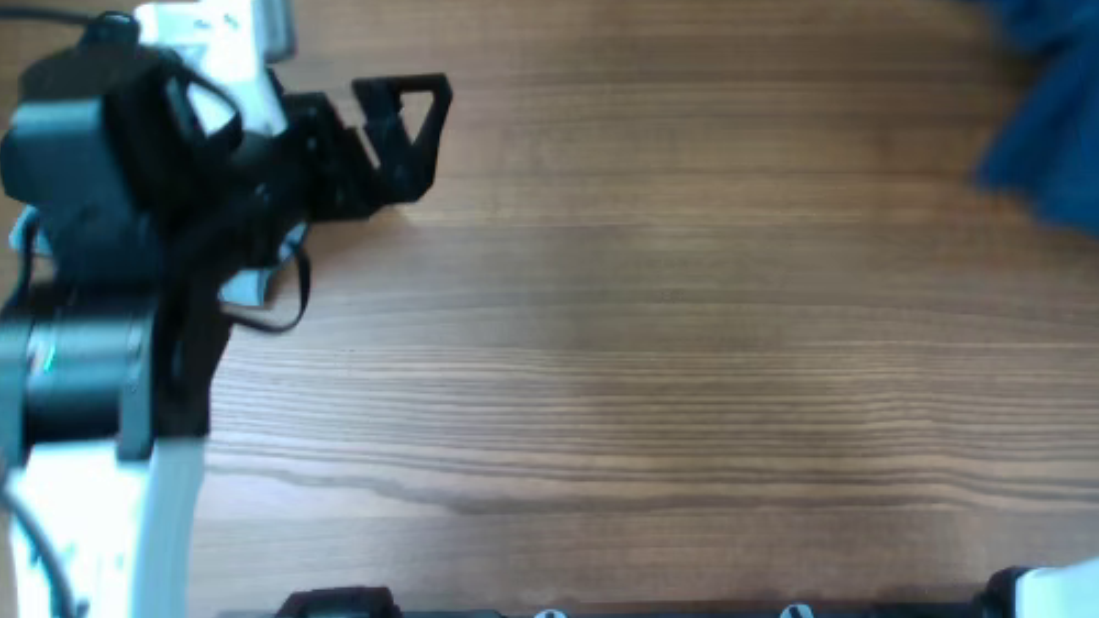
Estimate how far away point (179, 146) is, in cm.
44.8
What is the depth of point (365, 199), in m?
0.54
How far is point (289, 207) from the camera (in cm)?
51.9
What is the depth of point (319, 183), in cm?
53.8
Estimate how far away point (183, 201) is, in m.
0.48
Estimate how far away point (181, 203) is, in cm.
47.5
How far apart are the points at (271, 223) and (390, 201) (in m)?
0.07
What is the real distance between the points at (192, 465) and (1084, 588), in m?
0.50
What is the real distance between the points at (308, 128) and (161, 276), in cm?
11.3
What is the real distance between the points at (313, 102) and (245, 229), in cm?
16.1
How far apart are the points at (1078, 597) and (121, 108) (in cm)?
57.7
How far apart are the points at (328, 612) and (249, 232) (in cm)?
30.8
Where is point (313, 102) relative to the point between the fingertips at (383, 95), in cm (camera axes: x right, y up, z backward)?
-4.8, -0.2, -1.2
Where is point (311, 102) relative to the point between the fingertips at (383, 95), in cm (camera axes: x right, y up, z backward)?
-4.8, -0.2, -1.1
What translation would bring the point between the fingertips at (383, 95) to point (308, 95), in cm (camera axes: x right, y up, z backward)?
-4.9, 0.2, -0.9
